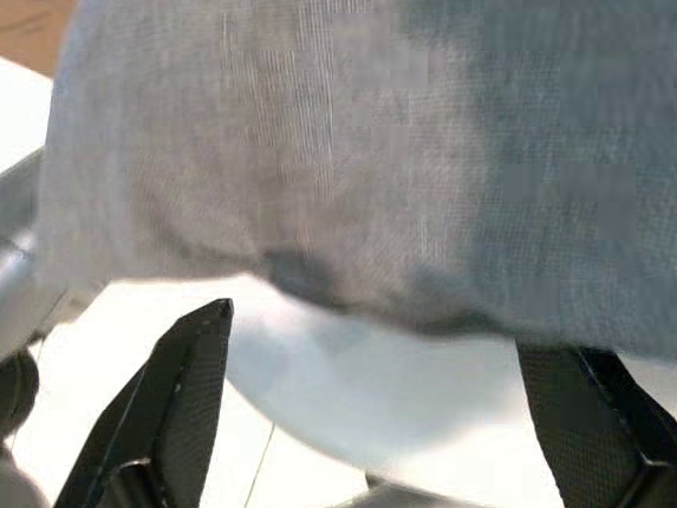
Please tell me the depth of the point at (116, 47) as seen from the camera. Measure in inches. Roughly is fine. Digits only.

4

I want the one farther from the camera, the point at (392, 445) or the point at (184, 234).

point at (392, 445)

Distance, the point at (184, 234) to the point at (392, 445) in inches? Roughly is fine. Digits only.

6

Need to know the nearer one: the point at (486, 272) or the point at (73, 118).

point at (486, 272)

